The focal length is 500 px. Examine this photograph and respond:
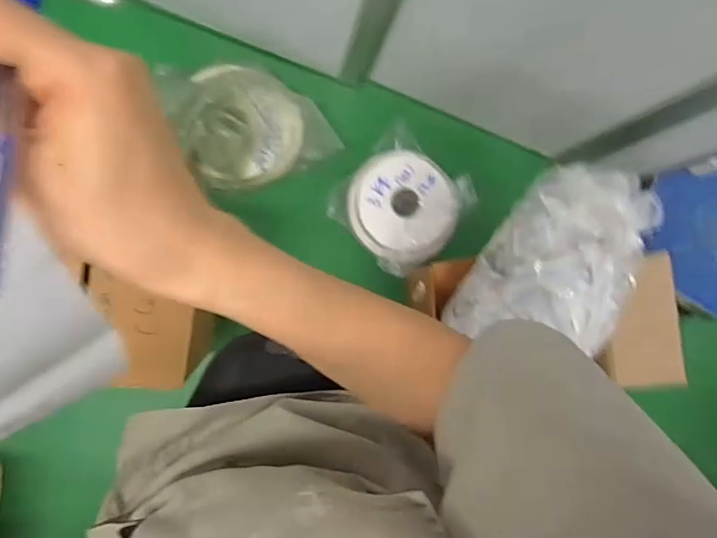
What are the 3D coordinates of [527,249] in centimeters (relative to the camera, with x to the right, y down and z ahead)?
(35.3, -4.0, 104.1)

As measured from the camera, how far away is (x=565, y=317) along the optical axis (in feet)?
3.389

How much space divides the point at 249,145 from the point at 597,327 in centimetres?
94.2

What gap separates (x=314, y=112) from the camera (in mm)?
1414

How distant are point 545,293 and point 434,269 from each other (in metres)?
0.296

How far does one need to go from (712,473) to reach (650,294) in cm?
68.4

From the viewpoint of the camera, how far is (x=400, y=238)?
4.558 feet

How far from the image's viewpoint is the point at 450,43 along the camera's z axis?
122.5 centimetres

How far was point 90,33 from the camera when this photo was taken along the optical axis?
1234mm

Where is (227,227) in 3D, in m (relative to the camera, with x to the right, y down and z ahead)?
(-0.057, -0.018, 0.216)

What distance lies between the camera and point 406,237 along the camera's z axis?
4.569 ft

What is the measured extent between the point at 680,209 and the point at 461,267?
0.838 m

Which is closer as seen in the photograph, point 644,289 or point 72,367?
point 72,367

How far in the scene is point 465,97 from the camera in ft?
4.554

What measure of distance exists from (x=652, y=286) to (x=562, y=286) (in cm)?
47.3

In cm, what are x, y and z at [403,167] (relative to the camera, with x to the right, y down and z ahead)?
(12.8, -28.7, 140.2)

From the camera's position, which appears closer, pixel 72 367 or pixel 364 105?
pixel 72 367

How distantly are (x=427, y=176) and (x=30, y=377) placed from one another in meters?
1.223

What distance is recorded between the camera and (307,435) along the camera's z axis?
0.362 meters

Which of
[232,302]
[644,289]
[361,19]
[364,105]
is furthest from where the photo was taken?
[364,105]

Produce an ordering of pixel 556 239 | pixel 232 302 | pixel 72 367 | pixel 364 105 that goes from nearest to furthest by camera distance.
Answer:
1. pixel 232 302
2. pixel 72 367
3. pixel 556 239
4. pixel 364 105

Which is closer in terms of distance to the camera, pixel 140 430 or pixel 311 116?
pixel 140 430

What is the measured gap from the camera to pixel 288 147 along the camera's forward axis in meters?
1.412
